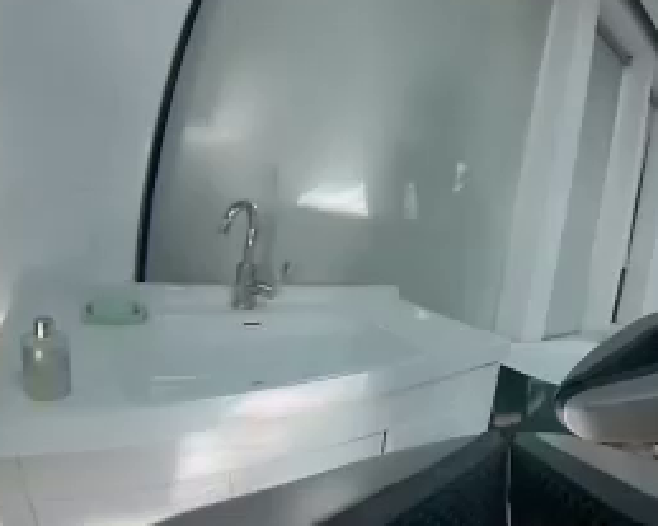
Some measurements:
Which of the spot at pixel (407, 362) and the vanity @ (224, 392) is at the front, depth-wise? The vanity @ (224, 392).
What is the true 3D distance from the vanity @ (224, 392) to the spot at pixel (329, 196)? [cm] 80.0 cm.
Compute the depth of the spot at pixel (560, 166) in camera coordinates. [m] 1.576 m.
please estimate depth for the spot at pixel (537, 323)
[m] 1.679 m.
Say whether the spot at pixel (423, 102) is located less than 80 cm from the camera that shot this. No.
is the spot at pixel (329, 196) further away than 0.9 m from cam Yes.
